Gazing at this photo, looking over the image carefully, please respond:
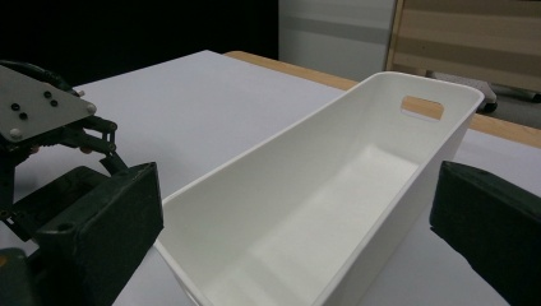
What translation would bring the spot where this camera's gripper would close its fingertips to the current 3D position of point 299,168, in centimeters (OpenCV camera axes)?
(1.6, 0.7, 12.7)

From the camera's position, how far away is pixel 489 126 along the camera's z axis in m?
0.393

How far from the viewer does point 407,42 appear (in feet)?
4.414

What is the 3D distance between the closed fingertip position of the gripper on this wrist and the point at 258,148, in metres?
0.081

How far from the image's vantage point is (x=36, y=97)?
20.1 centimetres

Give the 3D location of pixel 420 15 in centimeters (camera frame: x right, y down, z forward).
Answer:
(68.8, -62.6, 125.8)

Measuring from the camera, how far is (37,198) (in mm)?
272

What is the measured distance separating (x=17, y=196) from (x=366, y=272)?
1.209 feet

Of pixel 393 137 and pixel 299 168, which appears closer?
pixel 299 168

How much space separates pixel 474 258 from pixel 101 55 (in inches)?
50.63

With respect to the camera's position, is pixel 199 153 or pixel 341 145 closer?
pixel 341 145

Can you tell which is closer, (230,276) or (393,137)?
(230,276)

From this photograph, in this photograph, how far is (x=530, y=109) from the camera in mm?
1540

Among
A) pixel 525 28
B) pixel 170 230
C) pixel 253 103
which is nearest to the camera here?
pixel 170 230

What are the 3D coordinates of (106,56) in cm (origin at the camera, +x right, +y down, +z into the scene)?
(-64.3, -37.8, 108.3)

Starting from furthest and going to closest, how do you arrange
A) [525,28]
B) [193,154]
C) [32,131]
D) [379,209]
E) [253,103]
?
[525,28], [253,103], [193,154], [379,209], [32,131]

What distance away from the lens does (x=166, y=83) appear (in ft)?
1.871

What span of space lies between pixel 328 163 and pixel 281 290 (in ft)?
0.418

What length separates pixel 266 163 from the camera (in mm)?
202

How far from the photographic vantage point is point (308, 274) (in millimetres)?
208

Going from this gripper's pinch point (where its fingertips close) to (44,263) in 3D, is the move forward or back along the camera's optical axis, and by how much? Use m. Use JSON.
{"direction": "back", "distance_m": 0.058}

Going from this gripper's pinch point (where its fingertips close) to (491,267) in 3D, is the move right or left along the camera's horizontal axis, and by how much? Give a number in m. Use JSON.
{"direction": "right", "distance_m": 0.048}

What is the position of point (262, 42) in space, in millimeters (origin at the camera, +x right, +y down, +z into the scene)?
(-46, -653, 1642)

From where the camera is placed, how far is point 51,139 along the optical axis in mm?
247

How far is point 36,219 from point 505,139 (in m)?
0.523

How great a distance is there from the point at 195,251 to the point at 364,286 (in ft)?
0.361

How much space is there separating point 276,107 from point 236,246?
0.279m
